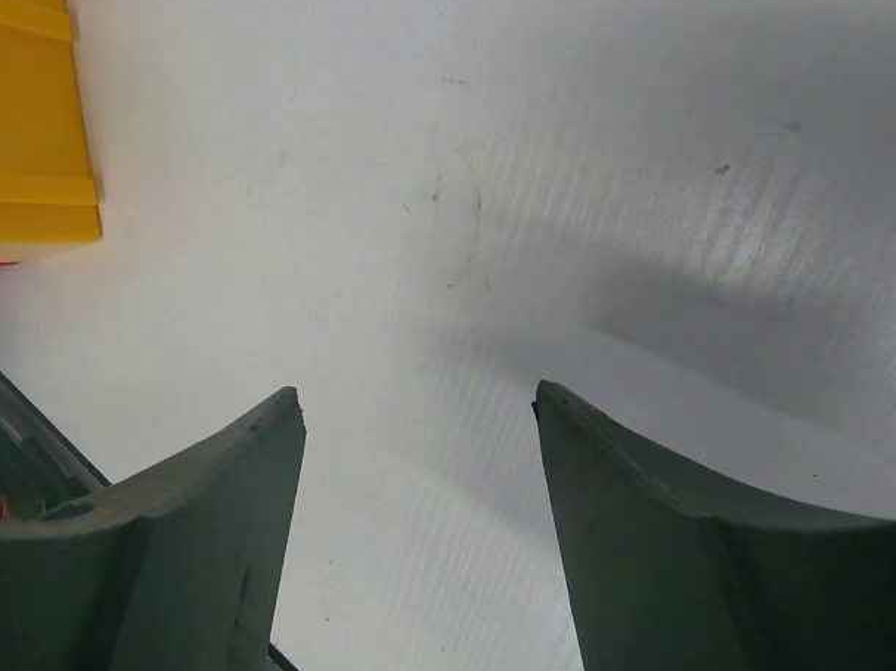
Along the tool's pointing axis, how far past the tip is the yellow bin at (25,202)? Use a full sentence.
The approach-axis offset between the TCP and the yellow bin at (25,202) is 15.5 centimetres.
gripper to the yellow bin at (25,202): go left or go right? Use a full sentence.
The yellow bin at (25,202) lies to the gripper's left.
